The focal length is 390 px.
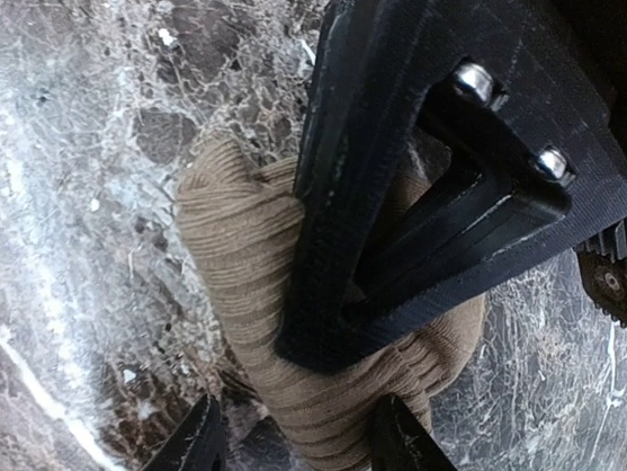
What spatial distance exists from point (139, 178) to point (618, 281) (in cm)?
15.4

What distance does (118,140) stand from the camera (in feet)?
0.302

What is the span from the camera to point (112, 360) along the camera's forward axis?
0.092 metres

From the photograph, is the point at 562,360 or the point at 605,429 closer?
the point at 562,360

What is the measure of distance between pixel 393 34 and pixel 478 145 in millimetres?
35

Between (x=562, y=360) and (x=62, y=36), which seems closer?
(x=62, y=36)

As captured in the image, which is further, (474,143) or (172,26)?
(172,26)

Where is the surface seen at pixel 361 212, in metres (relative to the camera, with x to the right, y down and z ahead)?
(0.008, -0.004, 0.061)

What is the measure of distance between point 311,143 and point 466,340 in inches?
3.01

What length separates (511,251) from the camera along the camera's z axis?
0.065 m

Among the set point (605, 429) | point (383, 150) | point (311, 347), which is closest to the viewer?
point (383, 150)

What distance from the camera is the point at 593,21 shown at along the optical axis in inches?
1.62

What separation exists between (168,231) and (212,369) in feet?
0.132

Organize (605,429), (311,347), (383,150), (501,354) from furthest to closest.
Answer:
(605,429), (501,354), (311,347), (383,150)

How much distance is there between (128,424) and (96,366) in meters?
0.020

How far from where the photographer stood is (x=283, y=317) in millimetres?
75

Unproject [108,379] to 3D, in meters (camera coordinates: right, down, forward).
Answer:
(-0.056, 0.040, 0.091)

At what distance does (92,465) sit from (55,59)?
0.392 ft

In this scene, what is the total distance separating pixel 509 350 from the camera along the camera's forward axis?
144 mm

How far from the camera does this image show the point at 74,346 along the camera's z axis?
8.8cm

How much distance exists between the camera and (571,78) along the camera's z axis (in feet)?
0.150

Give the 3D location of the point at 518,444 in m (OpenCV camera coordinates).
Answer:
(0.100, 0.101, 0.151)

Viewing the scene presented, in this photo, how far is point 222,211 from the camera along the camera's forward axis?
81mm
